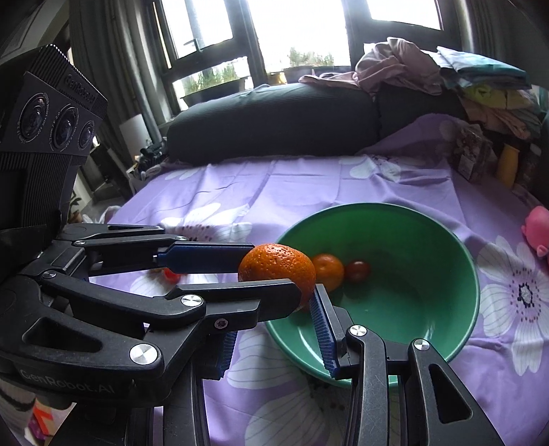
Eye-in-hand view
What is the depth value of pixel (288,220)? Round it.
approximately 0.35 m

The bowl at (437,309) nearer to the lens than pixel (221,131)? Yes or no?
yes

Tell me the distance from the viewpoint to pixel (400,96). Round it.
approximately 0.46 m

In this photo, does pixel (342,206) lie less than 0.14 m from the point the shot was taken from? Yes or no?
no

